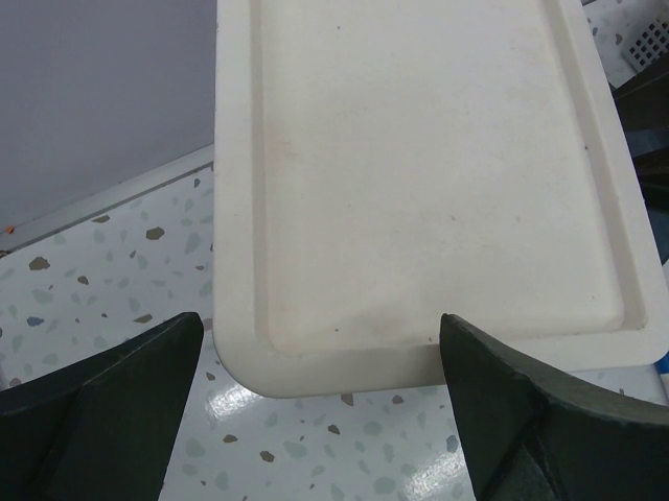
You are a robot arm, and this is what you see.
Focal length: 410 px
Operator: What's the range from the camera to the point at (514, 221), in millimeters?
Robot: The estimated depth of the point at (514, 221) from the camera is 194 mm.
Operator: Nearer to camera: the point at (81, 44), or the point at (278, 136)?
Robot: When the point at (81, 44) and the point at (278, 136) are compared by distance to the camera, the closer is the point at (278, 136).
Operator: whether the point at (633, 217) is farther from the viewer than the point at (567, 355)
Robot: Yes
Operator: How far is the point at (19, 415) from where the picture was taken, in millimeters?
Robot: The distance from the camera to the point at (19, 415) is 63 mm.
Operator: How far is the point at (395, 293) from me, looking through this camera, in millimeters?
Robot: The picture puts the point at (395, 293) at a depth of 178 mm.
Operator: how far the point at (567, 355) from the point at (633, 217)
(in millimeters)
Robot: The straight-line distance between the point at (567, 355) and the point at (633, 217) is 81 mm.
